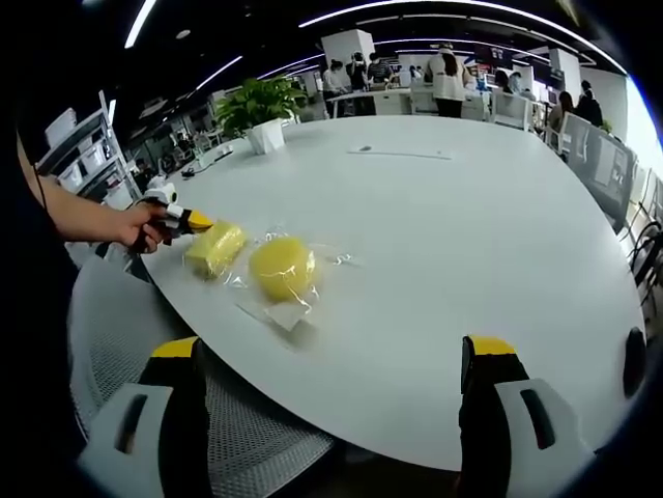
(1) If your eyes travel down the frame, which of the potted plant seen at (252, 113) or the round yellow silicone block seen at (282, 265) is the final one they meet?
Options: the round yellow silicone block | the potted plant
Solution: the round yellow silicone block
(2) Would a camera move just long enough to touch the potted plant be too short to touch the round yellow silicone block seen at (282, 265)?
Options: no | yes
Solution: no
